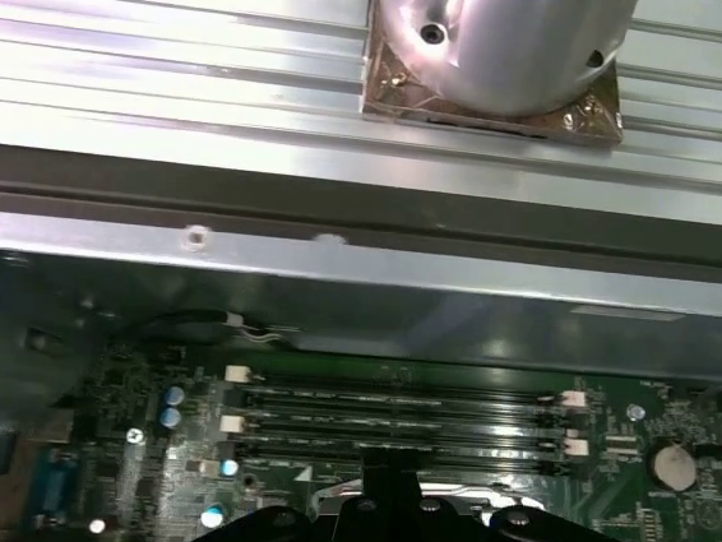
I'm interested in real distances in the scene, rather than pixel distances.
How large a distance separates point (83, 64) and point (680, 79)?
0.374 metres

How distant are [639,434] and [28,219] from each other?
25.8 centimetres

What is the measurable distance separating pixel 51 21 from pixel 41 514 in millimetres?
266

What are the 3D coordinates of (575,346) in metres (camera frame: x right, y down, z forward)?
(0.080, 0.028, 0.188)

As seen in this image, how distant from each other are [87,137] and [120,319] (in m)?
0.144

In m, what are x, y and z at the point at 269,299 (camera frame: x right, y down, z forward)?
(-0.029, 0.009, 0.159)

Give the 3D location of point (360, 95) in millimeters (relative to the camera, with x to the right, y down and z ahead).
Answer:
(0, -105, 304)

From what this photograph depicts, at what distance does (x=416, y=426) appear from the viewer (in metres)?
0.226

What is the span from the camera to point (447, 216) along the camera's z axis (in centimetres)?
9.2

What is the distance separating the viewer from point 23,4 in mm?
292

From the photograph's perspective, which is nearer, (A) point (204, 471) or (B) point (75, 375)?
(B) point (75, 375)

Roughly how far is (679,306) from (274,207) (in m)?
0.077

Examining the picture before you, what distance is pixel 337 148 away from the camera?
0.292 meters

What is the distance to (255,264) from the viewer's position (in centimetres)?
8.7

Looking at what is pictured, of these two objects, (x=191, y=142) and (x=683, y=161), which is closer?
(x=191, y=142)

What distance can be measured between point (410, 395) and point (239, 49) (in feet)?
0.738

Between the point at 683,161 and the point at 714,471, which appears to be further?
the point at 683,161

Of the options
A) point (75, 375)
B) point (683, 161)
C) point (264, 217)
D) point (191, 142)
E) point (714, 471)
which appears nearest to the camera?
point (264, 217)

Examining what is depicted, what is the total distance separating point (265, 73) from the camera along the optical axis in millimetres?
301

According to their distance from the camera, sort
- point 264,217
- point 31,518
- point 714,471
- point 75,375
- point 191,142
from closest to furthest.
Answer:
1. point 264,217
2. point 75,375
3. point 31,518
4. point 714,471
5. point 191,142

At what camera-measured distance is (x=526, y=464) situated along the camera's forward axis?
226 mm

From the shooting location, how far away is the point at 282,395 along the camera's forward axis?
222mm

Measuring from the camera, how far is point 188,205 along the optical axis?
0.088m
